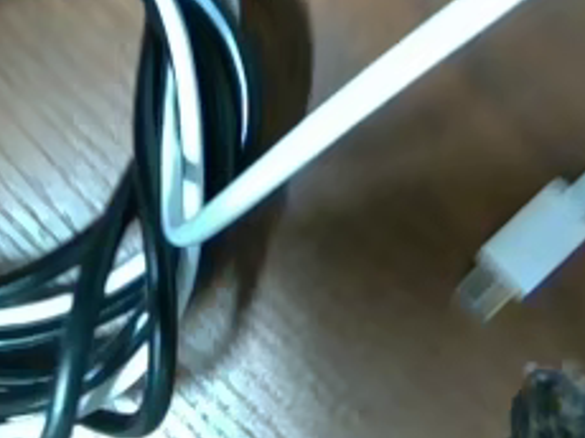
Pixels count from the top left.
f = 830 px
Input: Give me the depth of the plug at pixel (555, 222).
A) 280 mm B) 133 mm
Output: B) 133 mm
Input: What's the overall length of the plug at pixel (555, 222)?
A) 25 mm B) 55 mm
Output: A) 25 mm
Input: Planning a pinch grasp on the plug at pixel (555, 222): how wide is it?
Output: 11 mm
